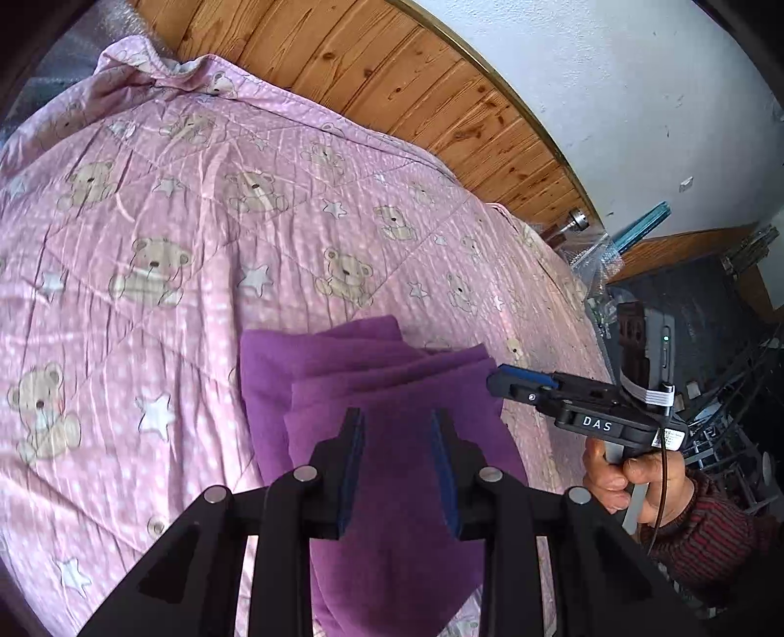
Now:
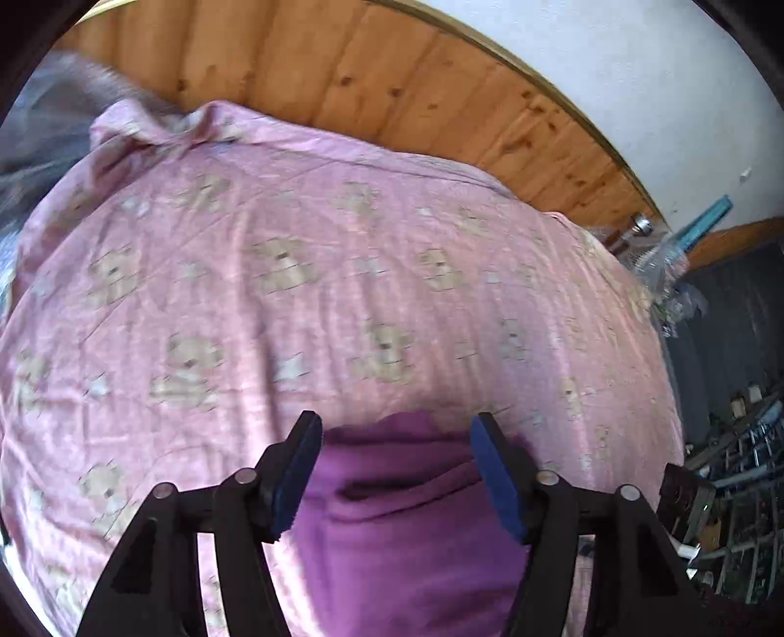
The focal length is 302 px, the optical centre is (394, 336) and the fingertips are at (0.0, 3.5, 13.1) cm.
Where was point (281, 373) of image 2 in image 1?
[247, 280]
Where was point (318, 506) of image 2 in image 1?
[282, 407]
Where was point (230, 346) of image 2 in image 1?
[197, 251]
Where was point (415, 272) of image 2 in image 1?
[372, 220]
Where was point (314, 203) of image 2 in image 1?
[285, 152]
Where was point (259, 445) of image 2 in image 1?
[218, 345]
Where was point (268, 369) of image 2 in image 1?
[234, 275]
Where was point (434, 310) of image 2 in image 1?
[389, 252]
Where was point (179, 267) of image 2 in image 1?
[158, 181]
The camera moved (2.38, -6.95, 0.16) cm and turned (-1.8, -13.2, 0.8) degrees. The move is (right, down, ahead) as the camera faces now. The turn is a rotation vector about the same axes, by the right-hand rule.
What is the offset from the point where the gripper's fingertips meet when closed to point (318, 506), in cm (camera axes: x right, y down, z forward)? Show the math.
Same point in image 1: (282, 407)
Lens distortion: too large to triangulate
Depth by eye ≈ 15.8 cm
Right of the camera ≈ -4.6 cm
Down from the camera ≈ 10.3 cm
From the fingertips = (right, down, depth) - fingertips = (-4.6, 10.3, 15.8) - (0.0, 3.5, 13.1) = (-4.6, 6.8, 2.7) cm
Would the fingertips close on that exact spot? no
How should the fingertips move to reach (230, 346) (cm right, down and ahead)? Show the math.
Same point in image 1: (197, 251)
Lens distortion: too large to triangulate
Depth by eye ≈ 19.1 cm
Right of the camera ≈ -11.6 cm
Down from the camera ≈ 0.7 cm
From the fingertips = (right, down, depth) - fingertips = (-11.6, 0.7, 19.1) - (0.0, 3.5, 13.1) = (-11.6, -2.8, 6.0) cm
Would the fingertips close on that exact spot? no
